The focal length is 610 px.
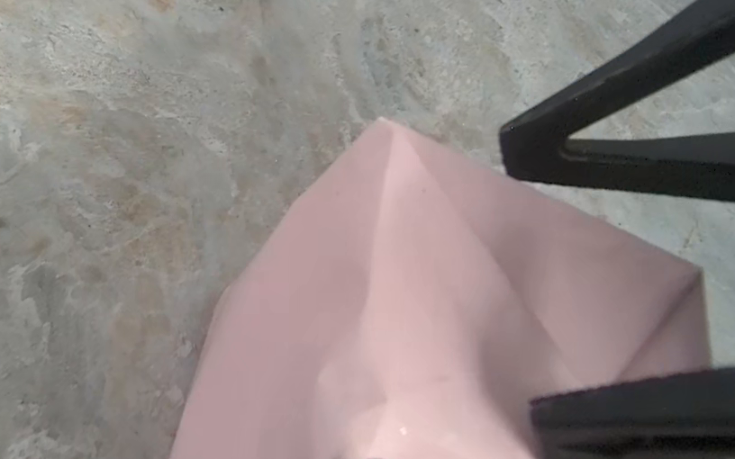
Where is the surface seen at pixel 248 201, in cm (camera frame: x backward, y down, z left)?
(-26.7, -1.1, 5.3)

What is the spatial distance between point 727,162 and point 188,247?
0.172 meters

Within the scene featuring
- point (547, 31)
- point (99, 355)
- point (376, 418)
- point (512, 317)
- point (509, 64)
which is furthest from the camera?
point (547, 31)

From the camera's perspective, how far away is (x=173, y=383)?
223 mm

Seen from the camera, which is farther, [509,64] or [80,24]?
[509,64]

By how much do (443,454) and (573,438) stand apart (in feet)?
0.070

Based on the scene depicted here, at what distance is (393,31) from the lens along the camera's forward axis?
0.357 m

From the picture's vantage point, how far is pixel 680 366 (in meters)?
0.150

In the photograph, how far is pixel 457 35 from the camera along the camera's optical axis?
383 mm

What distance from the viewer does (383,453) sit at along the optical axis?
0.113 meters

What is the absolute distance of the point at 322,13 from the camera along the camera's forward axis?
0.333 meters

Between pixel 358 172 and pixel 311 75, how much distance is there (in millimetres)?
183

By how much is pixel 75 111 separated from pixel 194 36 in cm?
7.4

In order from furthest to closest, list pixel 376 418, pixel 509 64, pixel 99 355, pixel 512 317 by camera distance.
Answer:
pixel 509 64, pixel 99 355, pixel 512 317, pixel 376 418

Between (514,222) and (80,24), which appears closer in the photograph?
(514,222)

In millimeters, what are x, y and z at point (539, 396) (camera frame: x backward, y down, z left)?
(-125, 27, -28)

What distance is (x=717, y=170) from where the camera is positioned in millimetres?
179

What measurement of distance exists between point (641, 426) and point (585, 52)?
0.367m

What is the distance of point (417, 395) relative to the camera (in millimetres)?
119

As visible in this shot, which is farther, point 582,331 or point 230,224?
point 230,224

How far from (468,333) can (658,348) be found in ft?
0.144

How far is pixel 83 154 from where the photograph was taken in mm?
231

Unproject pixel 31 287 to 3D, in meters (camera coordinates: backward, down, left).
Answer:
(-0.204, 0.022, 0.123)
